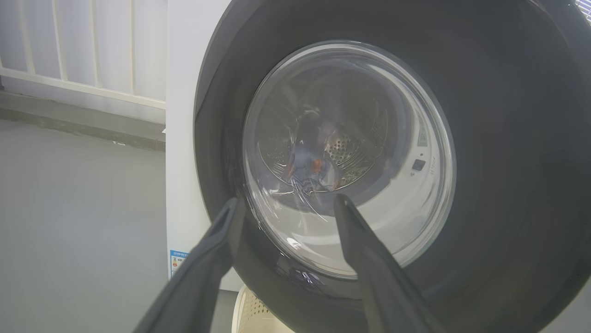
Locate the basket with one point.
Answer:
(251, 315)

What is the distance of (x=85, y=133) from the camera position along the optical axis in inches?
46.84

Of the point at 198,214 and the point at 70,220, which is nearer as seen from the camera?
the point at 198,214

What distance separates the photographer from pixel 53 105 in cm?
121.7

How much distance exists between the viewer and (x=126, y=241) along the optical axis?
2.221 feet

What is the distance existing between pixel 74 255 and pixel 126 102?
0.977 meters

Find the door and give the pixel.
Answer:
(508, 139)

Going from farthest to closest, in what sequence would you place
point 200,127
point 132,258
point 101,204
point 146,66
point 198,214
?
1. point 146,66
2. point 101,204
3. point 132,258
4. point 198,214
5. point 200,127

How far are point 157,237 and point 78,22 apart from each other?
3.698 feet

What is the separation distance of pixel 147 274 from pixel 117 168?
0.660m

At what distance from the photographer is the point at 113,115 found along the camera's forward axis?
1301 mm

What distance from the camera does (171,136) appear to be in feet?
1.346

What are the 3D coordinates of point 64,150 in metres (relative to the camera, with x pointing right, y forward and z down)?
(-1.116, 1.034, -0.132)

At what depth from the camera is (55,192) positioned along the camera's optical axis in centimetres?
77.8

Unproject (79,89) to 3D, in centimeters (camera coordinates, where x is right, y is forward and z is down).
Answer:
(-115.3, 114.2, -46.8)

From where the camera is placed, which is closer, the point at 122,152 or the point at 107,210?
the point at 107,210

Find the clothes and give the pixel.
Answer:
(305, 162)

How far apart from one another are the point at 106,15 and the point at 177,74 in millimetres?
1091

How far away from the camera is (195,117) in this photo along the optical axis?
37.3cm

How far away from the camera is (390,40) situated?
326mm
